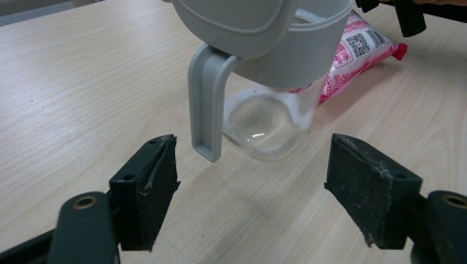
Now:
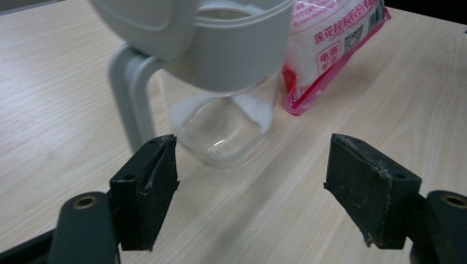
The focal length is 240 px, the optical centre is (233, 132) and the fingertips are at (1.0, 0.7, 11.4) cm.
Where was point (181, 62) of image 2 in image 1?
[255, 60]
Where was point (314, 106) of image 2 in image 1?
[349, 104]
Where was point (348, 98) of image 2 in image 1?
[381, 97]
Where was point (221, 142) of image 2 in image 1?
[266, 137]
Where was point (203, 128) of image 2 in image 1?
[247, 123]
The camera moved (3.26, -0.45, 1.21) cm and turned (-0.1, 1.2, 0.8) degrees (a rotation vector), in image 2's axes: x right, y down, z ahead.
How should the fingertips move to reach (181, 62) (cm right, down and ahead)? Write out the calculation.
Same point in image 1: (255, 60)
Lens distortion: small
Without the rotation = (255, 60) rotated by (0.1, -1.2, -0.8) degrees = (249, 59)
Parallax in x = 249 − 181 = 68 px
Pixels from centre = 249 − 233 = 16 px
Depth = (focal length × move right − pixels from centre × move ahead) / parallax = (240 × 3.26 − 16 × 1.21) / 68 = (782.4 − 19.36) / 68 = 763.04 / 68 = 11.2 cm
Right of the camera = (x − centre x) × depth / focal length = (181 − 233) × 11.2 / 240 = -2.4 cm
Down from the camera = (y − centre y) × depth / focal length = (62 − 132) × 11.2 / 240 = -3.3 cm
Offset = (right, down, depth) − fingertips = (-2.4, -3.3, 11.2) − (1.0, 0.7, 11.4) = (-3.4, -4.0, -0.2) cm
Would closing now pinch that exact spot? no
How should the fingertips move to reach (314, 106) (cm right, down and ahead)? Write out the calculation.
Same point in image 1: (349, 104)
Lens distortion: small
Without the rotation = (349, 104) rotated by (0.1, -1.2, -0.8) degrees = (342, 102)
Parallax in x = 342 − 314 = 28 px
Pixels from centre = 342 − 233 = 109 px
Depth = (focal length × move right − pixels from centre × move ahead) / parallax = (240 × 3.26 − 109 × 1.21) / 28 = (782.4 − 131.89) / 28 = 650.51 / 28 = 23.2 cm
Right of the camera = (x − centre x) × depth / focal length = (314 − 233) × 23.2 / 240 = 7.8 cm
Down from the camera = (y − centre y) × depth / focal length = (106 − 132) × 23.2 / 240 = -2.5 cm
Offset = (right, down, depth) − fingertips = (7.8, -2.5, 23.2) − (1.0, 0.7, 11.4) = (6.8, -3.2, 11.8) cm
Would closing now pinch that exact spot? no
